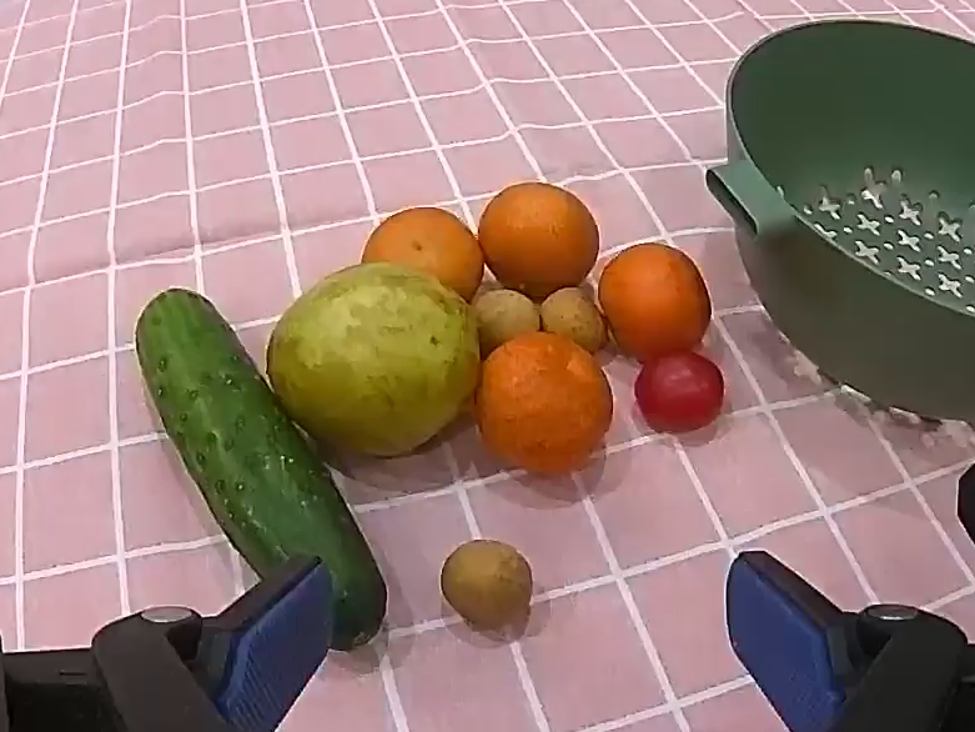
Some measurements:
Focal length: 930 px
If each had a box made to fit it snugly and you swapped their boxes, which would rattle around loosely, the small red tomato at (678, 391) or the green guava? -> the small red tomato
Horizontally in the camera view, the space between the green guava and the empty green colander lies on which side of the green guava, left or right? -> right
Is the sign of range_to(the cucumber) minus range_to(the empty green colander) negative or positive? -> negative
If this photo were rotated 90 degrees clockwise, would the small red tomato at (678, 391) end up below or above the cucumber? -> below
Scanning the photo from the right edge inward, does the small red tomato at (678, 391) show up later than the empty green colander? -> yes
Treated as a south-up map, would the empty green colander lie to the south of the cucumber? -> yes
